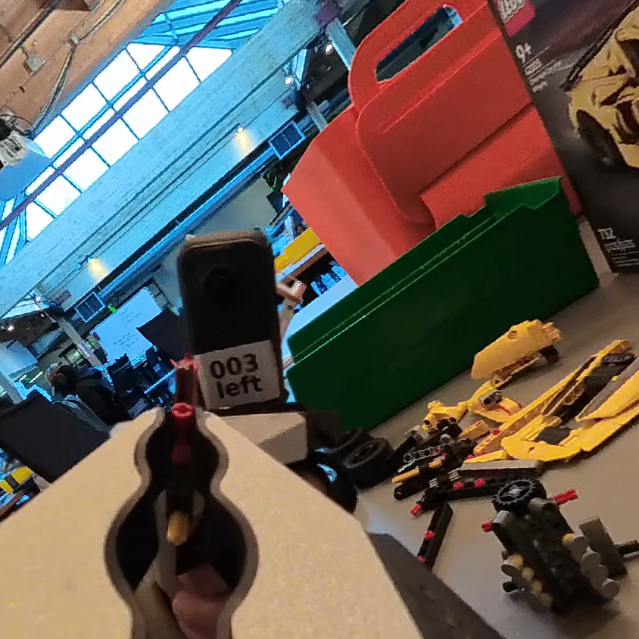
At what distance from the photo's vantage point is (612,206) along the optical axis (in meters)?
0.587

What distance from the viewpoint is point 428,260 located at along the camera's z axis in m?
0.805

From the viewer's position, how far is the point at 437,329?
620 mm

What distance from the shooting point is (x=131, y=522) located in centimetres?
9.1

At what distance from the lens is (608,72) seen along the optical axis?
0.522m

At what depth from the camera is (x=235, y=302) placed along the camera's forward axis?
0.972 ft
